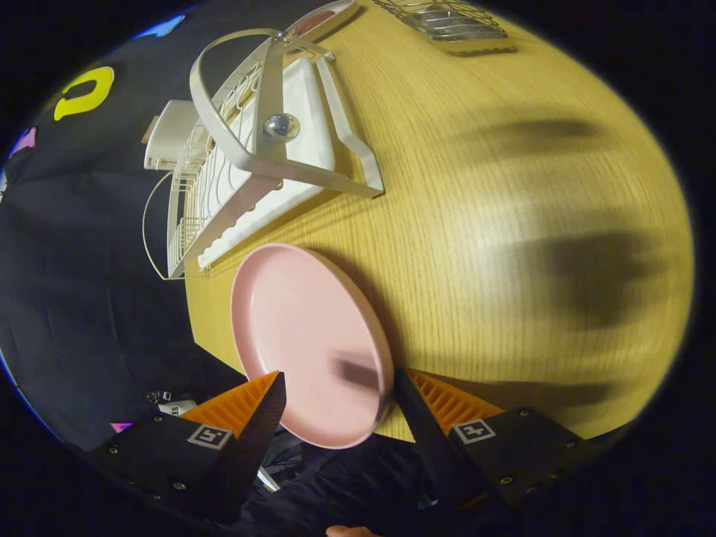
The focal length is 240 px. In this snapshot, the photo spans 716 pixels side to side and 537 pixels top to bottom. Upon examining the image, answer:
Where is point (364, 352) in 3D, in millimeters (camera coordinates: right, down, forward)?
(4, 58, 140)

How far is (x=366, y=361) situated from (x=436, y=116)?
0.17m

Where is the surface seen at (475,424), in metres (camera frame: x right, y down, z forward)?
(0.044, 0.063, 0.063)

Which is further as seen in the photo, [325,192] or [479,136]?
[325,192]

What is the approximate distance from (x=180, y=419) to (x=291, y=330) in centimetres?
13.9

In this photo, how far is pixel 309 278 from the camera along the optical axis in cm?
17.1

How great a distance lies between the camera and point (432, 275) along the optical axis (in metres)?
0.12

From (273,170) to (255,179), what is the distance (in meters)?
0.01

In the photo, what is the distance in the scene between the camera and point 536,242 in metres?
0.08

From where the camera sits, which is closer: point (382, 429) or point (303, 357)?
point (382, 429)

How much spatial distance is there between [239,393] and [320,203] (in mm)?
155

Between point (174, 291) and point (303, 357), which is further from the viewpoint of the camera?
point (174, 291)

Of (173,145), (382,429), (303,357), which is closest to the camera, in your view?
(382,429)

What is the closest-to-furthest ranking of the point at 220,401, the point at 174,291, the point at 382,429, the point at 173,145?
the point at 220,401 < the point at 382,429 < the point at 173,145 < the point at 174,291

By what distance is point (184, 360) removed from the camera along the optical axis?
755 millimetres

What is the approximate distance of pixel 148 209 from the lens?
0.73 meters

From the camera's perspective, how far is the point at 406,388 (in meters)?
0.11

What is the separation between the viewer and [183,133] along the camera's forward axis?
369 millimetres

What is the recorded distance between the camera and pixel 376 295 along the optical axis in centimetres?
14.1

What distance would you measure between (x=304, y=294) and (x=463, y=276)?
0.12 m

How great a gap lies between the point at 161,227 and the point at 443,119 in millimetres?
1115

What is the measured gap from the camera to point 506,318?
0.09 metres

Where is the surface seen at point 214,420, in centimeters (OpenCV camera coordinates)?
(-5.8, 7.2, 6.8)
